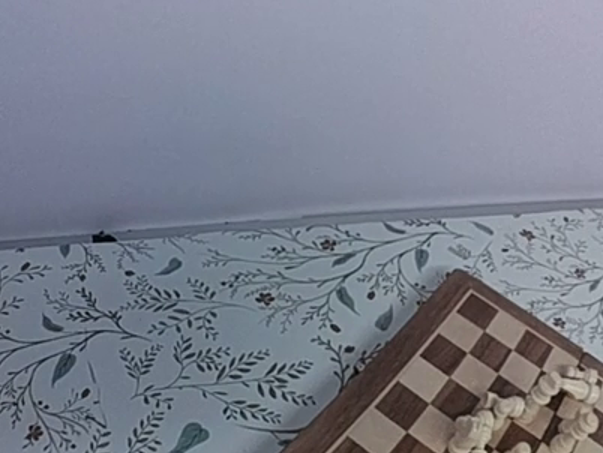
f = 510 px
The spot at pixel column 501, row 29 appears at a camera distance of 17.3 inches.
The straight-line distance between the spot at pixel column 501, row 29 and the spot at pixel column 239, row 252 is 13.0 inches.
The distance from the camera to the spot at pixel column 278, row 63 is 16.4 inches.
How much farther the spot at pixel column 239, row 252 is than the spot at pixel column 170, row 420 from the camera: 5.2 inches.
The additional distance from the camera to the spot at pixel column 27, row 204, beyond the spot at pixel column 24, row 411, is 4.6 inches.
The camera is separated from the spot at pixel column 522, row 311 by 16.8 inches.
